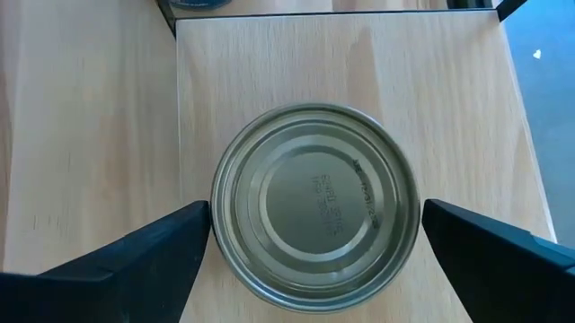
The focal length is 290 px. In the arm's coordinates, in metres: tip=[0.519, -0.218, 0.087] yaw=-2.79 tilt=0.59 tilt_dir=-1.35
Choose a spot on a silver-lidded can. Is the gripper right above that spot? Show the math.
Silver-lidded can: at (315, 206)
Spot straight below the gripper: (320, 211)
Offset right in the image ~ -0.002 m
Offset up in the image ~ 0.002 m
Image right, in the arm's axes = (cos(yaw), sin(yaw)) = (cos(-2.79), sin(-2.79)) = (-0.939, -0.344)
Image up, in the arm's axes = (-sin(yaw), cos(yaw)) = (0.344, -0.939)
Move = offset right * image right + offset up * image up = -0.002 * (-0.939, -0.344) + 0.002 * (0.344, -0.939) = (0.003, -0.001) m
Goal = tip + move = (0.519, -0.218) + (0.003, -0.001) = (0.522, -0.219) m
Length of the move = sqrt(0.003**2 + (-0.001)**2) = 0.003 m
Lined up (within 0.02 m)? 0.003 < 0.02, so yes
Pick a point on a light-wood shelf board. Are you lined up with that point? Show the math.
Light-wood shelf board: at (109, 135)
Spot straight below the gripper: (320, 211)
Offset right in the image ~ -0.127 m
Offset up in the image ~ 0.053 m
Image right, in the arm's axes = (cos(yaw), sin(yaw)) = (cos(-2.79), sin(-2.79)) = (-0.939, -0.344)
Image up, in the arm's axes = (-sin(yaw), cos(yaw)) = (0.344, -0.939)
Move = offset right * image right + offset up * image up = -0.127 * (-0.939, -0.344) + 0.053 * (0.344, -0.939) = (0.137, -0.006) m
Goal = tip + move = (0.519, -0.218) + (0.137, -0.006) = (0.656, -0.224) m
Length of the move = sqrt(0.137**2 + (-0.006)**2) = 0.137 m
Lined up (within 0.02 m)? 0.137 >= 0.02, so no
